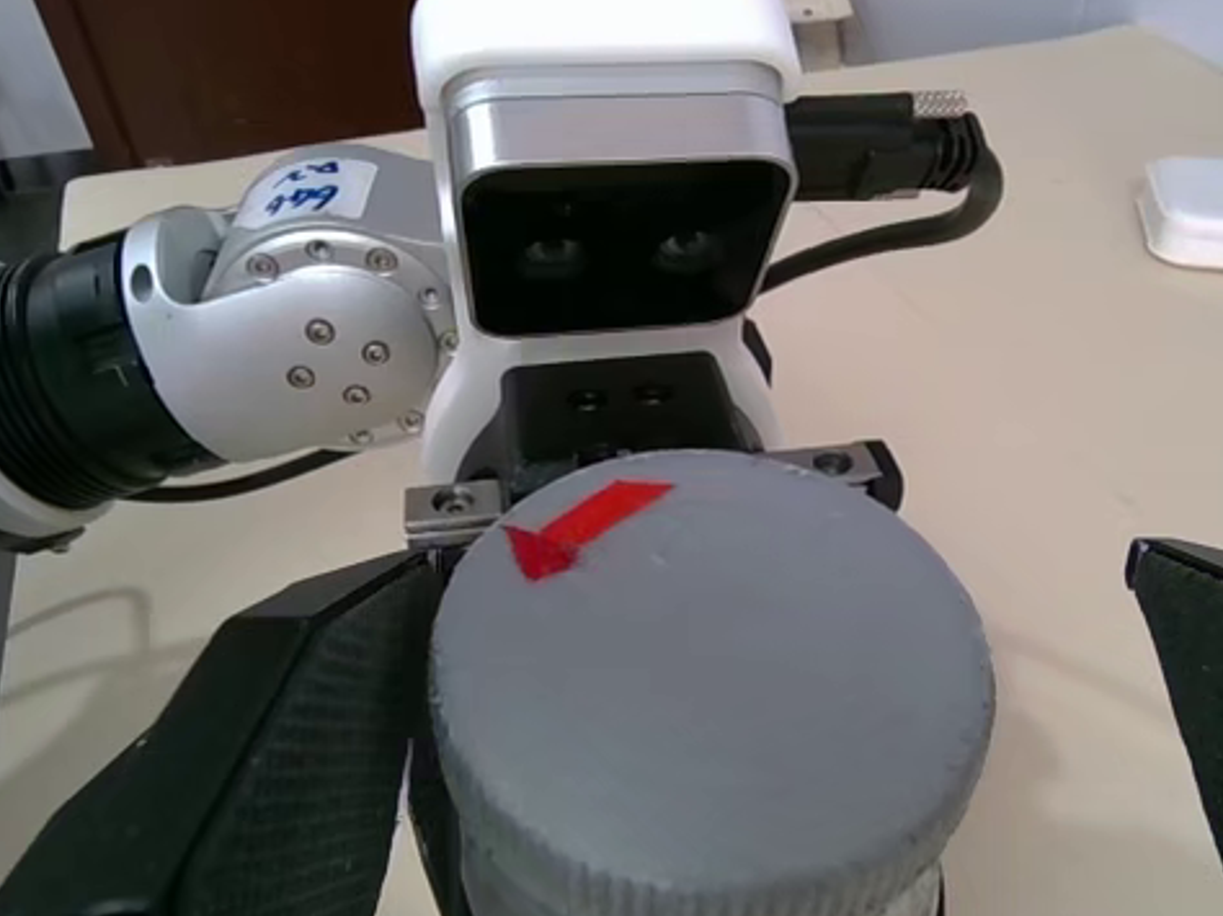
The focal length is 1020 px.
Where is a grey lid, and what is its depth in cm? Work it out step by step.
Pixel: (713, 734)
Edges: (434, 701), (992, 701)
Size in pixels = 992 - 434 = 558 px
Physical size ≈ 4.5 cm
Depth = focal length × physical size / size in pixels = 1020 × 4.5 / 558 = 8.2 cm
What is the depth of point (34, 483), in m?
0.223
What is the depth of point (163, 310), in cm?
20.4
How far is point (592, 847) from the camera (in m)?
0.071
